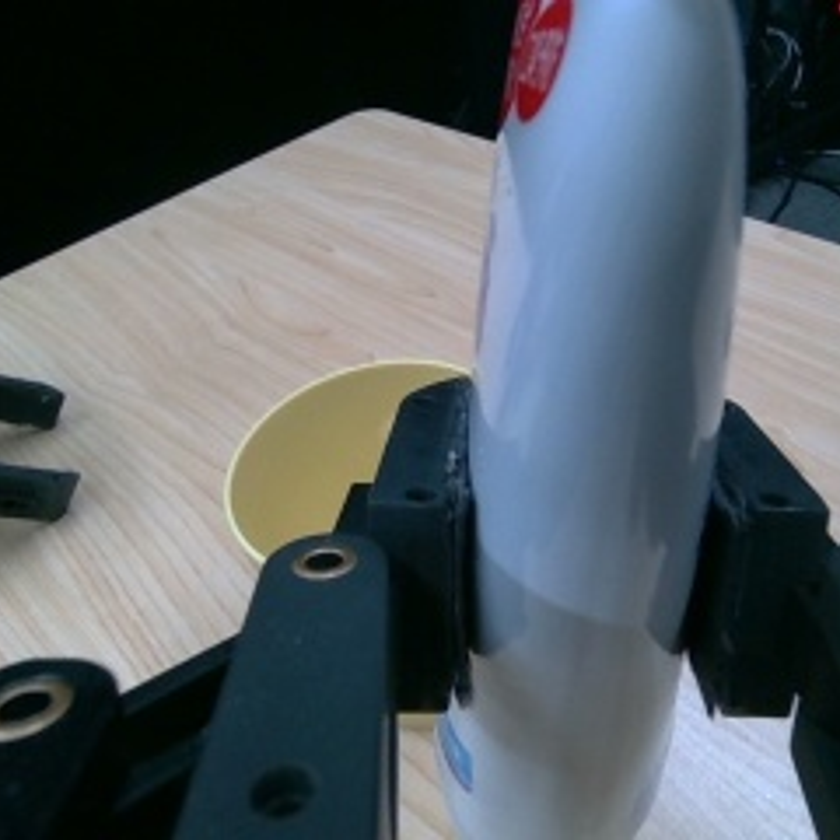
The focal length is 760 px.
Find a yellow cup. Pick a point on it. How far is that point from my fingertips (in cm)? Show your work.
Where the fingertips would meet: pixel (562, 464), depth ~ 11.2 cm
Yellow cup: pixel (309, 449), depth ~ 24.3 cm
Forward = object depth - fingertip depth = 24.3 - 11.2 = 13.1 cm
Right of the fingertips ~ -7.0 cm
Down from the fingertips ~ 0.3 cm
Straight-line distance = sqrt(forward**2 + right**2 + down**2) = sqrt(13.1**2 + (-7.0)**2 + 0.3**2) = 14.9 cm
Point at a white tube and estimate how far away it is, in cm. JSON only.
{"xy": [610, 271], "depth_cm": 6.2}
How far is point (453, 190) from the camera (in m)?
0.541
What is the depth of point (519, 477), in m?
0.072
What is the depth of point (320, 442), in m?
0.245
